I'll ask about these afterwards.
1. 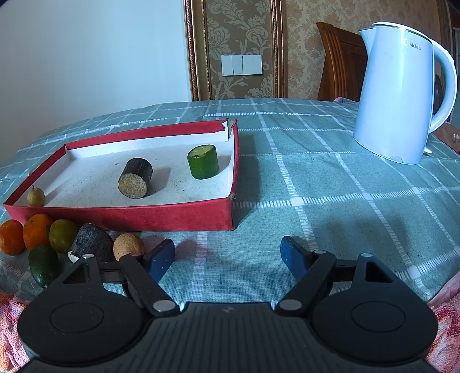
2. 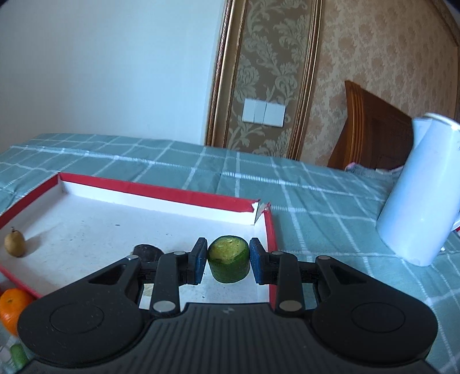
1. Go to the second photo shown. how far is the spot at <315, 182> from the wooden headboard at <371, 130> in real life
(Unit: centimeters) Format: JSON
{"value_cm": 71.5}
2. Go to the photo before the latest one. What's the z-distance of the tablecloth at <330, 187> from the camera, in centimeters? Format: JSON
{"value_cm": 22.5}
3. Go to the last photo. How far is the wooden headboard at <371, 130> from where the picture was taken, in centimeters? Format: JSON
{"value_cm": 87.3}
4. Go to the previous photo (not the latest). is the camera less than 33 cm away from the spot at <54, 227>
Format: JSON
{"value": true}
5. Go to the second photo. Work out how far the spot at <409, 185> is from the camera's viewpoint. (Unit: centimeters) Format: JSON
{"value_cm": 25.0}
